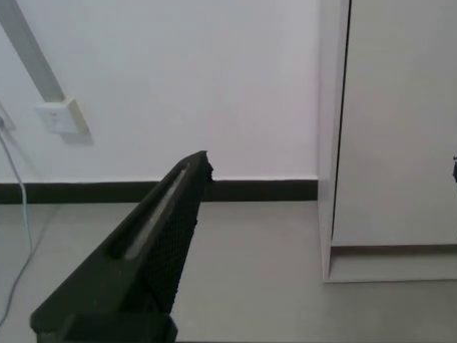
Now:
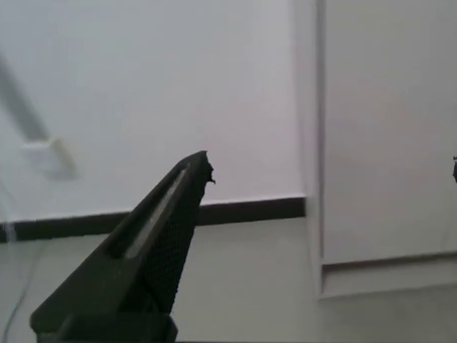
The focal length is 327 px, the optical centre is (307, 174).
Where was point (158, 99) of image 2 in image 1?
[176, 65]
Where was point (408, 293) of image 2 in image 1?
[420, 285]
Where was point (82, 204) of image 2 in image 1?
[94, 170]
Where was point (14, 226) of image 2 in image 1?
[28, 187]
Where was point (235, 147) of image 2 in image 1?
[250, 121]
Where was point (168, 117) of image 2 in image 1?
[185, 85]
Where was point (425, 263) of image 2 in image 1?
[440, 255]
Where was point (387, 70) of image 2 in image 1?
[416, 24]
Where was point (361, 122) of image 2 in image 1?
[384, 83]
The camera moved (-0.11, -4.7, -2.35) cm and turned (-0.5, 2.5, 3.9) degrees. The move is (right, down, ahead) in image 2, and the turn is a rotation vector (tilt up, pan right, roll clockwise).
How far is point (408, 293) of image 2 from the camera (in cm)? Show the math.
Match in image 1: (420, 285)
Lens distortion: small
With the camera's turn undone = (420, 285) rotated by (0.5, -2.5, -3.9) degrees = (411, 273)
Shift in y = 273 - 293 = -20 px
Pixels from centre = 273 - 174 = 99 px
Depth = (focal length * move down - pixels from centre * move ahead) / shift = (327 * (-4.7) - 99 * (-2.35)) / (-20) = (-1536.9 - (-232.65)) / (-20) = -1304.25 / (-20) = 65.2 cm
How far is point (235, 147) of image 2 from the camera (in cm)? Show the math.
Match in image 1: (250, 121)
Lens distortion: small
With the camera's turn undone = (250, 121) rotated by (0.5, -2.5, -3.9) degrees = (231, 122)
Shift in y = 122 - 147 = -25 px
Pixels from centre = 122 - 174 = -52 px
Depth = (focal length * move down - pixels from centre * move ahead) / shift = (327 * (-4.7) - (-52) * (-2.35)) / (-25) = (-1536.9 - 122.2) / (-25) = -1659.1 / (-25) = 66.4 cm
